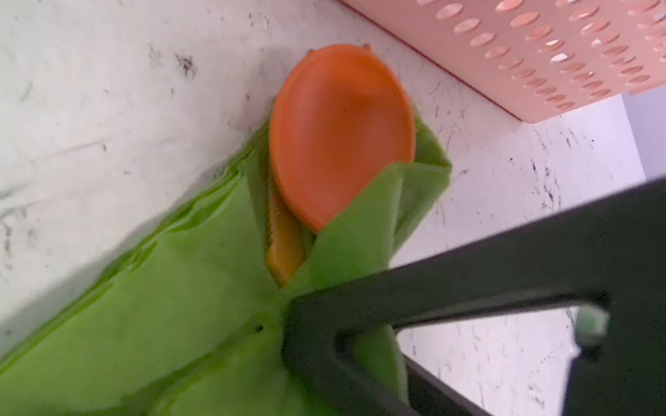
(1) The spot at pixel (619, 141) vs the spot at pixel (501, 178): is the first one nearer the camera?
Solution: no
(2) Which one is more in the foreground, the spot at pixel (424, 114) or the spot at pixel (177, 167)? Reply in plain English.
Solution: The spot at pixel (177, 167) is closer.
(3) I need to know: is the spot at pixel (16, 106) over 5 cm from the camera?
Solution: yes
